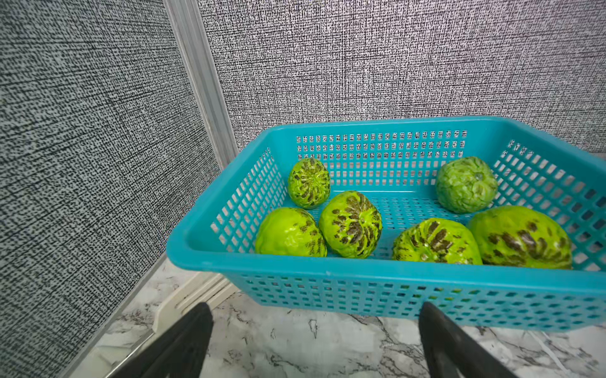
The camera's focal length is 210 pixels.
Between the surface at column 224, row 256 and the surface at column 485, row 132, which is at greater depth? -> surface at column 485, row 132
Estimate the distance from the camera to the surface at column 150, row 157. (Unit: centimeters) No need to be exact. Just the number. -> 34
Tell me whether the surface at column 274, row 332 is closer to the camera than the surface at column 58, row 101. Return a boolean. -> true
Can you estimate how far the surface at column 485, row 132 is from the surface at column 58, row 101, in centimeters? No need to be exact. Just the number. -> 53
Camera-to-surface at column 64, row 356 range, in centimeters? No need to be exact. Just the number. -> 23
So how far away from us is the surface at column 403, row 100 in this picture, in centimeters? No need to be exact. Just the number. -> 43
